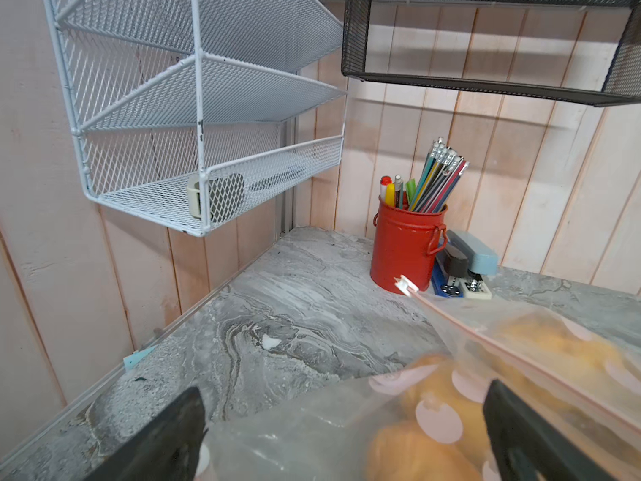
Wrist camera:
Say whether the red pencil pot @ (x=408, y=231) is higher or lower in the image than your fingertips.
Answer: higher
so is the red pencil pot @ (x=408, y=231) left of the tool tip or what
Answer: no
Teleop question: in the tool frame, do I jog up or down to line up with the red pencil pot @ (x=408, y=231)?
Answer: down
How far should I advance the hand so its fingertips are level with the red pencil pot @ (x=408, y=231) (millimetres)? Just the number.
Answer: 260
